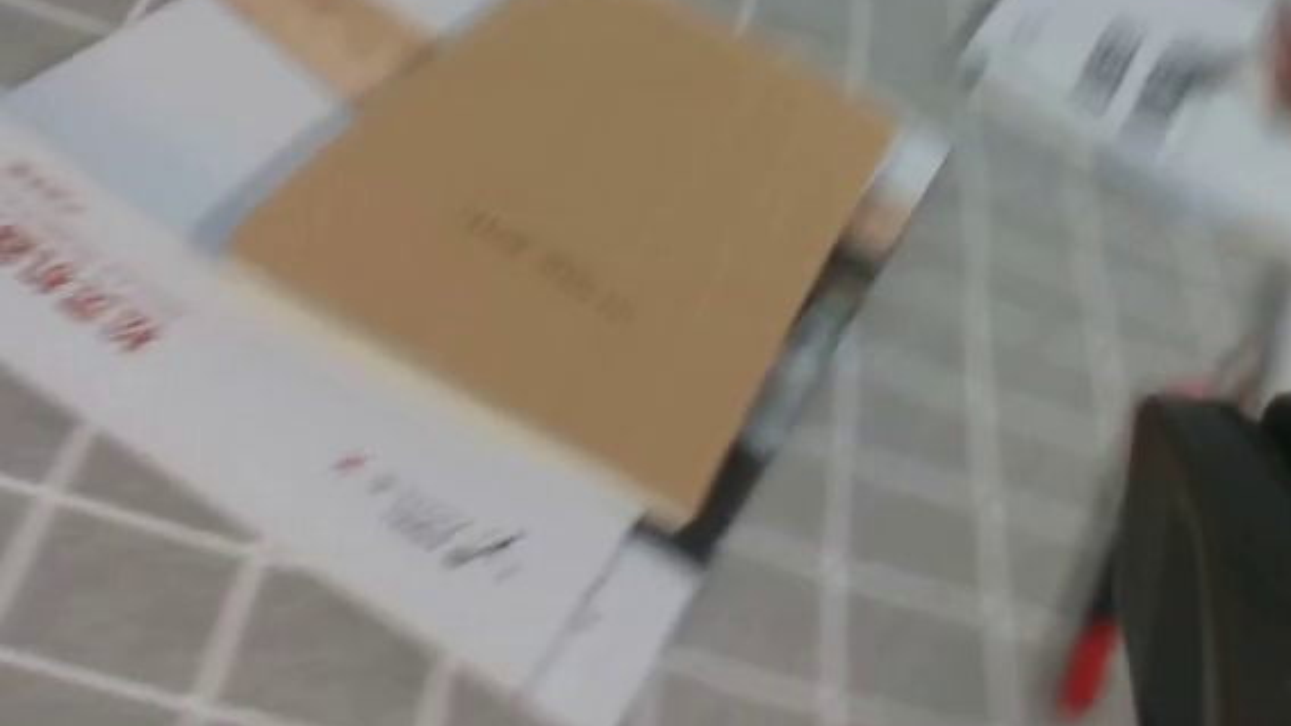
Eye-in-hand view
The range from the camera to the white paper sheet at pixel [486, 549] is 33.6 cm.
